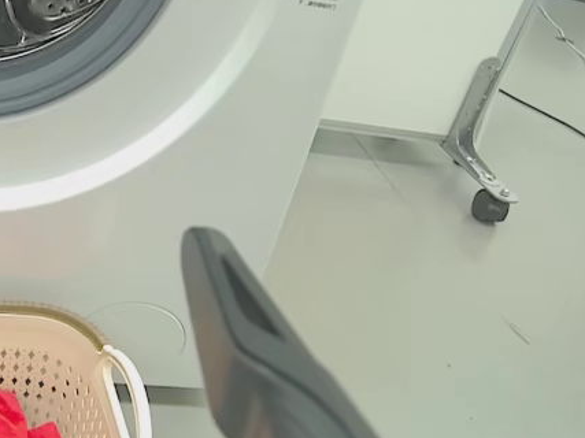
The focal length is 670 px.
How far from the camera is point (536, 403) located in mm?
936

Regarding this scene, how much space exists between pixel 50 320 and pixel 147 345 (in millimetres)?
119

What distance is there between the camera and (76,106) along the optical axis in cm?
48.4

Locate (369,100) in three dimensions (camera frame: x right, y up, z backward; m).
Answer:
(0.128, 0.207, -1.273)

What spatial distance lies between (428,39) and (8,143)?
893mm

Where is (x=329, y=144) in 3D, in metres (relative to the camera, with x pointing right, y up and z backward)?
(0.063, 0.134, -1.305)

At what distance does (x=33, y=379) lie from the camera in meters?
0.569

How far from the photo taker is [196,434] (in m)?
0.741

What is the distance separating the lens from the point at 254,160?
541 millimetres

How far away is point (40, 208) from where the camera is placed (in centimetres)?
51.1

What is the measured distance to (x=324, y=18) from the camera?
0.487 metres

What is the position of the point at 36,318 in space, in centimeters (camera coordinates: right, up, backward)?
(-21.0, -8.8, -54.6)

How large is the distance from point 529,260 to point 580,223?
226 millimetres

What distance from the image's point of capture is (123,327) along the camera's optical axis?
2.041 feet

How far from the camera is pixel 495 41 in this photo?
49.77 inches
